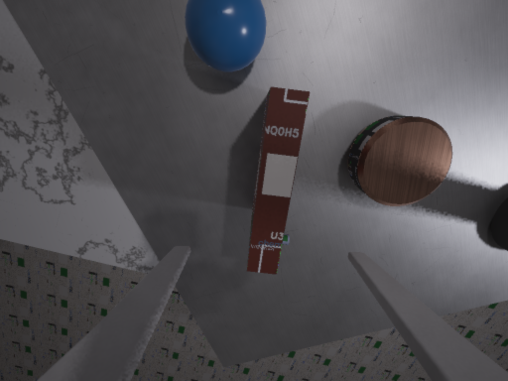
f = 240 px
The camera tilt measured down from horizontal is 70°.
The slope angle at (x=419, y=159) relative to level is 0°.
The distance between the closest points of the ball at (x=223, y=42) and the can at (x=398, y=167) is 121 millimetres.
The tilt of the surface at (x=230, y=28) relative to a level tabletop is 21°.
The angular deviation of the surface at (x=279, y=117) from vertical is 90°.
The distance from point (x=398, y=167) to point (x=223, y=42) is 182 millimetres.
